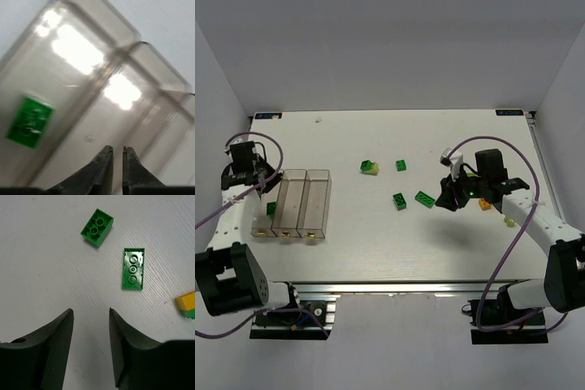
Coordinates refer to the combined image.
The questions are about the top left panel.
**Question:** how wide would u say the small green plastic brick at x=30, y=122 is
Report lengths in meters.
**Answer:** 0.030 m

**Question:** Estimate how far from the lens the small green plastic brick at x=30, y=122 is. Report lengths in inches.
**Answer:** 8.9 in

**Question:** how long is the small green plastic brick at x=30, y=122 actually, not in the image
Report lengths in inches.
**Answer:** 1.8 in

